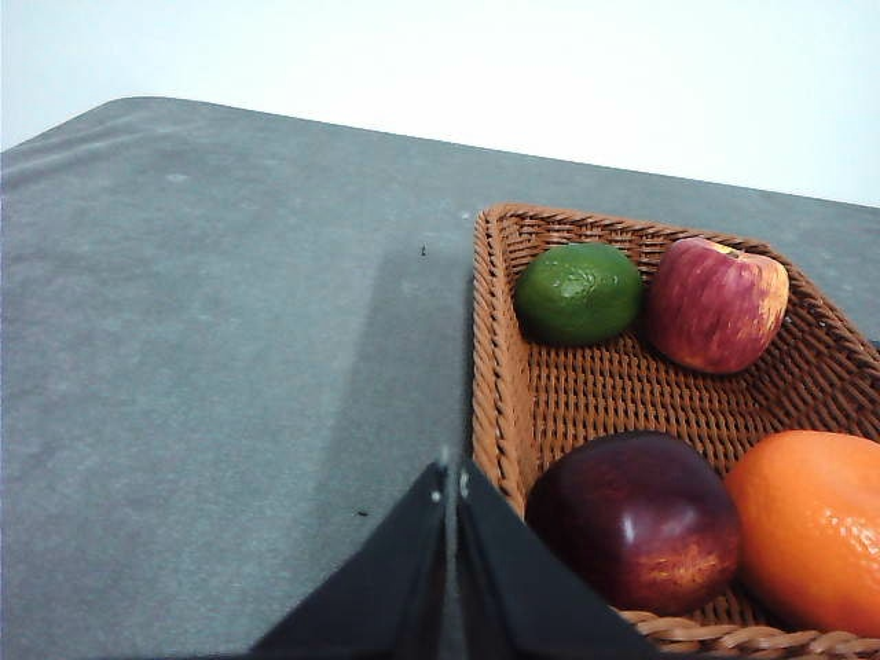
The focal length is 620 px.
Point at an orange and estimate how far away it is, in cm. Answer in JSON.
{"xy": [810, 528], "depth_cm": 20.6}
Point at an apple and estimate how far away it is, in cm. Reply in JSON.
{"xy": [715, 304], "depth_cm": 32.6}
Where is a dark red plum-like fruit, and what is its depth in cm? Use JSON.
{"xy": [635, 520], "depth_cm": 19.1}
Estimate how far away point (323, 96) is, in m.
0.697
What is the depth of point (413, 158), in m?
0.654
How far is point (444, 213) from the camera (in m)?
0.542
